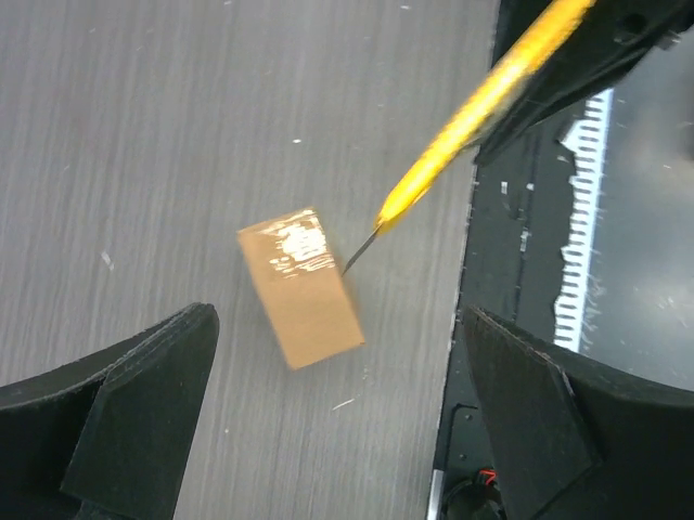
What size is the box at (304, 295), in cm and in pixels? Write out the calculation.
Physical size ≈ 9.1 cm
Edge pixels: (275, 219), (328, 356)
Size in the image = √((328 - 275)² + (356 - 219)²) = 147 px
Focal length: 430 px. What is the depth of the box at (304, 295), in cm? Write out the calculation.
Depth = focal length · physical size / size in the image = 430 · 9.1 / 147 = 26.6 cm
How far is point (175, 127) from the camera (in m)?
0.456
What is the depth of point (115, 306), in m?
0.449
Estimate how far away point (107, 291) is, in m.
0.450
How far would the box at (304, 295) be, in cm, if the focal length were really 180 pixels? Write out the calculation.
Depth = focal length · physical size / size in the image = 180 · 9.1 / 147 = 11.1 cm
